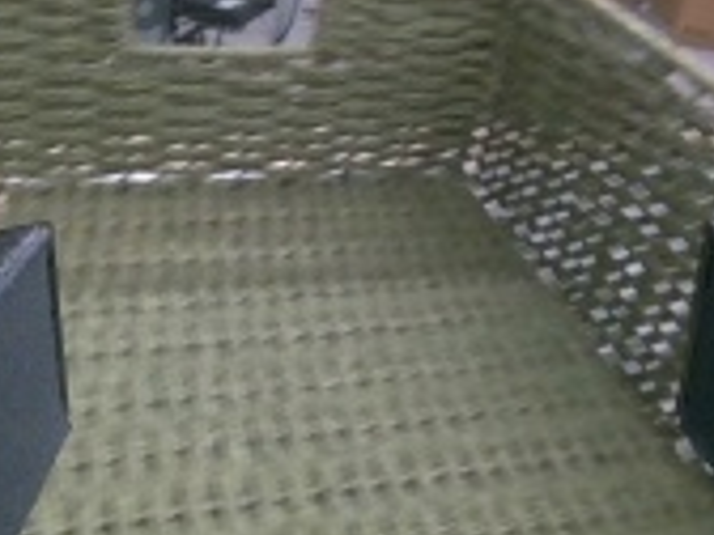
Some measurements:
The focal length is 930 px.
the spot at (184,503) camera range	27.9 centimetres
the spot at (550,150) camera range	40.5 centimetres
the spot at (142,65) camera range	38.9 centimetres
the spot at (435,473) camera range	30.5 centimetres
